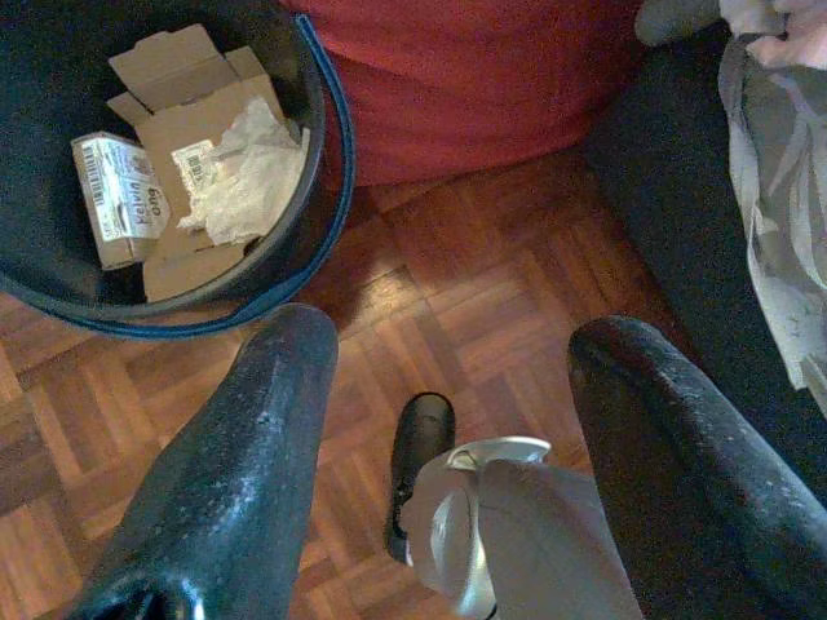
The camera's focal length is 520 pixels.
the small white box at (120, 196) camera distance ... 0.50 m
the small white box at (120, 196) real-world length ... 0.13 m
